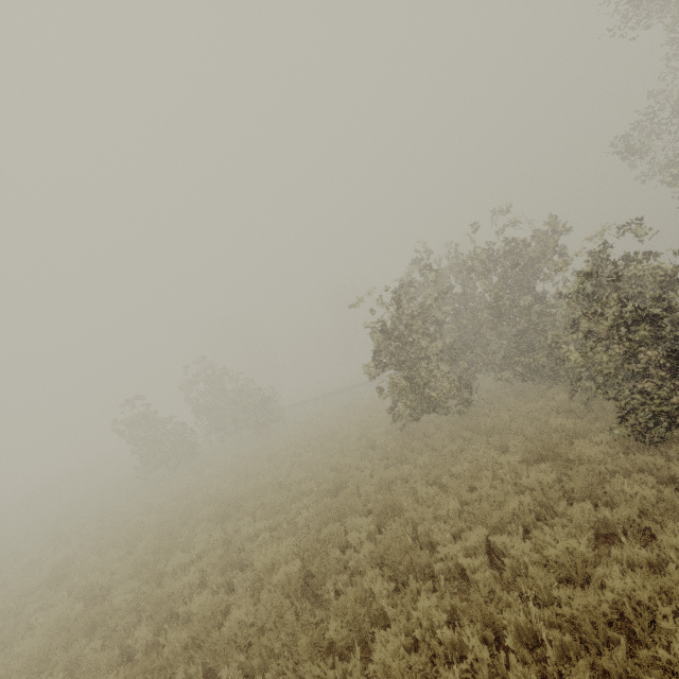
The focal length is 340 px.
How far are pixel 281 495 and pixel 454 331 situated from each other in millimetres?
9570

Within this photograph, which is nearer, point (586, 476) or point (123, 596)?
point (586, 476)

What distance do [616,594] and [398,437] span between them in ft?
32.9

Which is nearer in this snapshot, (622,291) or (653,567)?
(653,567)

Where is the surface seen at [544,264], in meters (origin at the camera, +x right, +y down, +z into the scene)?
(7.59, -2.76, 12.55)

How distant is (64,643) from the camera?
723 centimetres

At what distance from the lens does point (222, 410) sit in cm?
2711

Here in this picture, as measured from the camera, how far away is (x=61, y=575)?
10688 millimetres

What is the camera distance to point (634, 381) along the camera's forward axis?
6.94 m

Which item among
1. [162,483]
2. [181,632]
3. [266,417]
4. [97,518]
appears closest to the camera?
[181,632]

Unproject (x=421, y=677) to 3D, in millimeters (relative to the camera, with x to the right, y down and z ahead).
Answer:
(1033, 4246, 4266)

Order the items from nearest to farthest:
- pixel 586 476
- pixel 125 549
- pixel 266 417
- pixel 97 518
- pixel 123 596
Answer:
pixel 586 476, pixel 123 596, pixel 125 549, pixel 97 518, pixel 266 417

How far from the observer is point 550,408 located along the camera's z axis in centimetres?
1120

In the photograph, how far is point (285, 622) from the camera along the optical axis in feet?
17.1

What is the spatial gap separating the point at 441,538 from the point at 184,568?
6.97 m

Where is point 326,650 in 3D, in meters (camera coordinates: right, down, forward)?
(-0.20, 4.77, 5.20)

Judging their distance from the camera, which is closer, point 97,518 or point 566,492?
point 566,492

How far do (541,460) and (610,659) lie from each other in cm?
549

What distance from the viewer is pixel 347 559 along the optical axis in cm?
701

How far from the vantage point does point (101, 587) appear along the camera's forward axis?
28.9 feet

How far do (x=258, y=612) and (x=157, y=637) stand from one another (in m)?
2.13

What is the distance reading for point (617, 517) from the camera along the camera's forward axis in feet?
17.4
